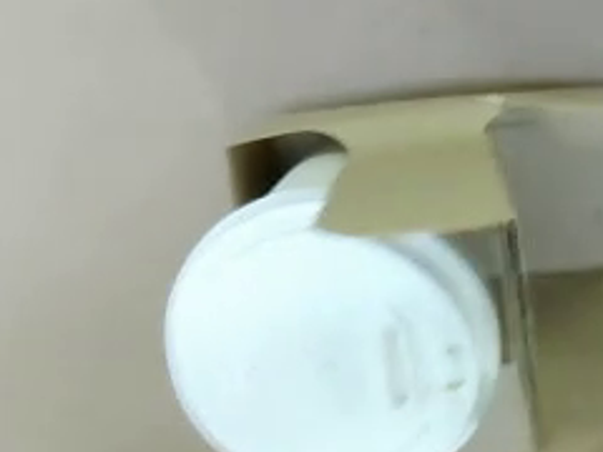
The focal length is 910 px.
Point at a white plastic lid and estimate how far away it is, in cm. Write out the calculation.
Location: (335, 360)
Edge pixels: (174, 284), (480, 412)
Span in pixels = √((480 - 174)² + (412 - 284)²) = 332 px
Real span ≈ 8.7 cm
Distance = focal length × real span / span in pixels = 910 × 8.7 / 332 = 23.8 cm
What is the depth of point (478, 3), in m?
0.373
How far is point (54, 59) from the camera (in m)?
0.382
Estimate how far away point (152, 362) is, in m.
0.425
